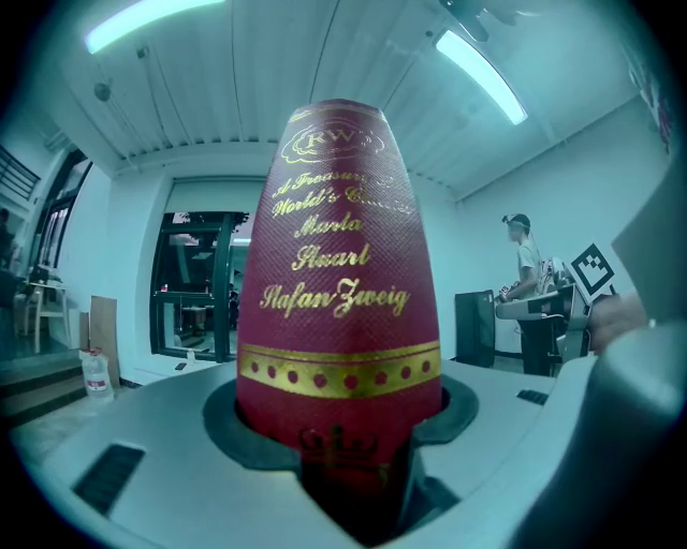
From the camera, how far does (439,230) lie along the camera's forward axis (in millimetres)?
2396

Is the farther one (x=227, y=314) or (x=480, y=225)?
(x=480, y=225)

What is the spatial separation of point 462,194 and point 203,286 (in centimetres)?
436.9

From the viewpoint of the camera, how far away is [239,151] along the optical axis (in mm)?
1570

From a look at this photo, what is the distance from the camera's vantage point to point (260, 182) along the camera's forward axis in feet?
6.170

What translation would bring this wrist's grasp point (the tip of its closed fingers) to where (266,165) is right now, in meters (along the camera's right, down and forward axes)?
(-0.974, -1.410, 1.656)

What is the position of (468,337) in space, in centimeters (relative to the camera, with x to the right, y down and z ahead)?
(189.3, 99.7, 197.5)

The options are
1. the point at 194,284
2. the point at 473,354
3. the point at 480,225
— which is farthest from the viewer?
the point at 480,225

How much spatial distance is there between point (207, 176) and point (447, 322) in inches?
158.05

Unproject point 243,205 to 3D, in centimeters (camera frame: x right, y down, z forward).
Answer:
(-123.4, -82.2, 176.9)

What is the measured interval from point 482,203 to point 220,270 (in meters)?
4.157

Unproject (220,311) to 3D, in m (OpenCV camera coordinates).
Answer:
(-1.360, 0.457, 1.549)

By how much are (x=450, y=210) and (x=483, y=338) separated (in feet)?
7.384

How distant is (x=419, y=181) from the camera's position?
2.380 m

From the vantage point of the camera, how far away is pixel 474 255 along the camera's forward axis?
2432 millimetres

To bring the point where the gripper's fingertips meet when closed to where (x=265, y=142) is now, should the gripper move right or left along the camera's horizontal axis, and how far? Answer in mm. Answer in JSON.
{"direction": "left", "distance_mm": 996}

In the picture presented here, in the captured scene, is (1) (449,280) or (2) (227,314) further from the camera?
(1) (449,280)

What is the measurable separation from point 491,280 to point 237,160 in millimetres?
4179

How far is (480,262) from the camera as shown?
2347mm

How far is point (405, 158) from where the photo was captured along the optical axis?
2.046m

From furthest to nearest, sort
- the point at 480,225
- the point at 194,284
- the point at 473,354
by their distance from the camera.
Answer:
the point at 480,225 > the point at 473,354 > the point at 194,284

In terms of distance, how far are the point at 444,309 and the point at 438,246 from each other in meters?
0.981

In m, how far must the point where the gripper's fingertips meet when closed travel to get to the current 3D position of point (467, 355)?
2.916

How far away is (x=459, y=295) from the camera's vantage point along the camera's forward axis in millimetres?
2147

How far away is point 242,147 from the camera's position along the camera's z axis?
1.575 meters

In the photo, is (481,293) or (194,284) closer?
(194,284)

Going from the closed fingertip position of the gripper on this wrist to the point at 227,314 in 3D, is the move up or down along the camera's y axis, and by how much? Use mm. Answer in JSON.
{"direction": "down", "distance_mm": 473}
